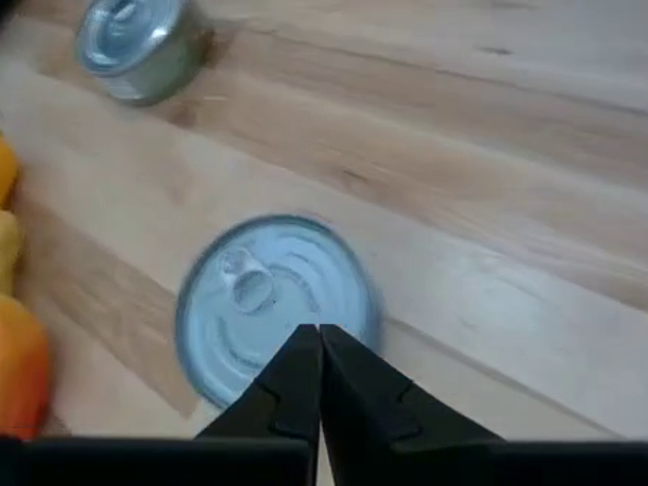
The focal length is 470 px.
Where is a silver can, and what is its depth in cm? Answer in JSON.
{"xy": [143, 36], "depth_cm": 28.5}
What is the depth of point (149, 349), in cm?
24.8
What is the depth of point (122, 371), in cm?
25.0
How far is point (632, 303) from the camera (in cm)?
17.0
